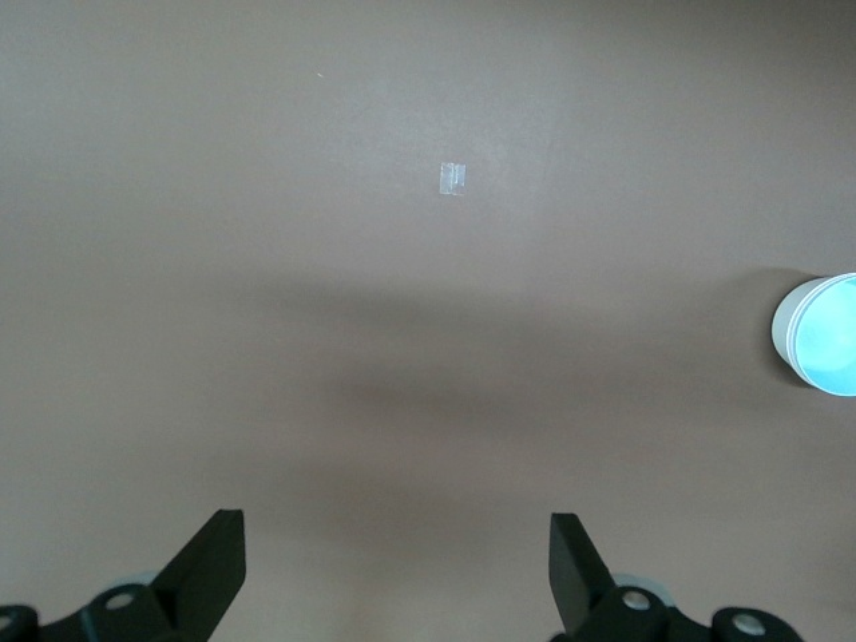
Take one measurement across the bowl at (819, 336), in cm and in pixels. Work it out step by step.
Real size: about 10.5 cm
Edge pixels: (813, 280), (813, 387)
Size in the image = 387 - 280 = 107 px
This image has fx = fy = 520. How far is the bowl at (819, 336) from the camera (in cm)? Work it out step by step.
Distance = focal length * real size / size in the image = 520 * 10.5 / 107 = 51.0 cm
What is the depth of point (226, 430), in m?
0.574
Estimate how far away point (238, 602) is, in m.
0.623
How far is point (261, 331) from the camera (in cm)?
54.8
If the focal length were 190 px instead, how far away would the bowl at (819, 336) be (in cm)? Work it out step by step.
Distance = focal length * real size / size in the image = 190 * 10.5 / 107 = 18.6 cm
